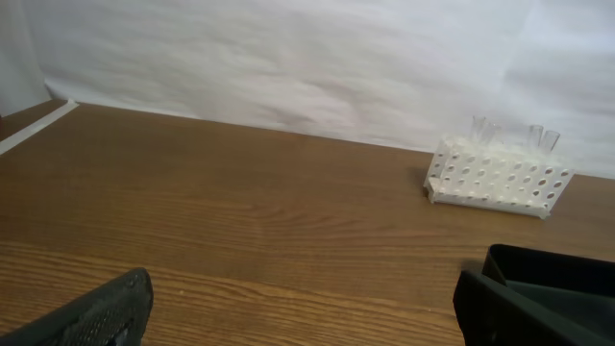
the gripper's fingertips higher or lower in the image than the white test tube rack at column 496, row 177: lower
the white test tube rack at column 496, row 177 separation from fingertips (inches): 17
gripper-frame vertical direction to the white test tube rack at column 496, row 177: down
